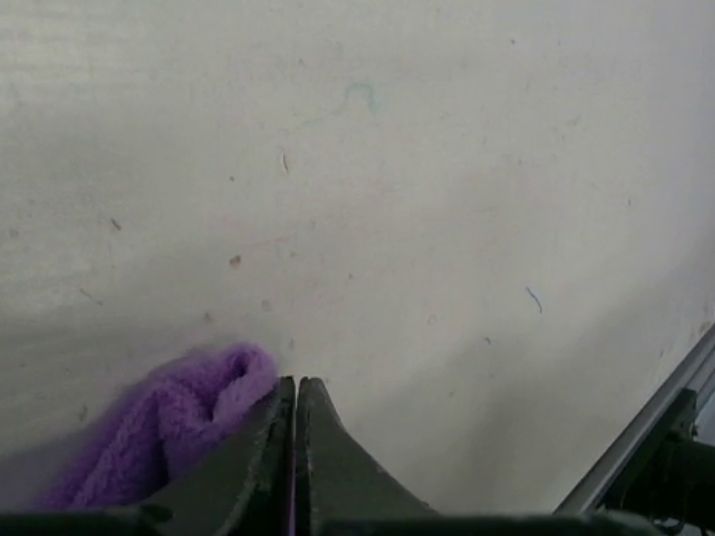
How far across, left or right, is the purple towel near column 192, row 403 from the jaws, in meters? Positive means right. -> -0.024
